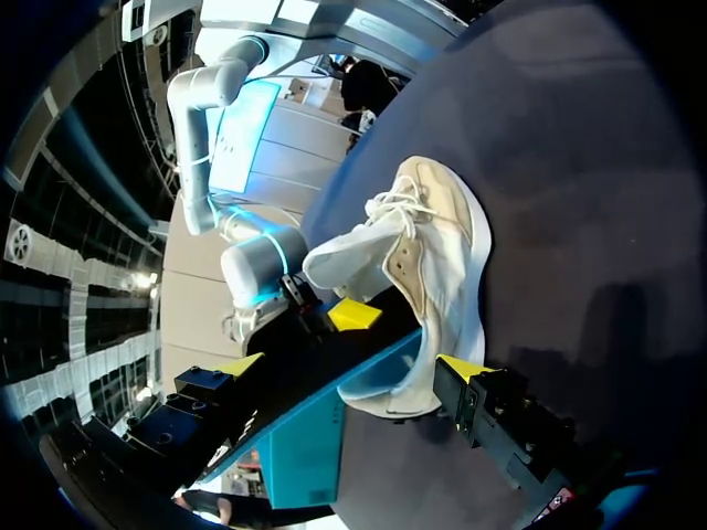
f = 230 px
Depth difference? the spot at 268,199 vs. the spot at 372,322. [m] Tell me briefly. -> Roughly 1.98 meters.
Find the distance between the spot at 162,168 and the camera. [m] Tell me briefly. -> That's 4.45 meters.
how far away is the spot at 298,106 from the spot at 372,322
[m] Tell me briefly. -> Close to 3.30 meters.
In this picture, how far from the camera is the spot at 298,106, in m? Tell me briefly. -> About 2.50 meters.
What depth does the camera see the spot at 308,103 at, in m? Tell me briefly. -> Maybe 2.58 meters.
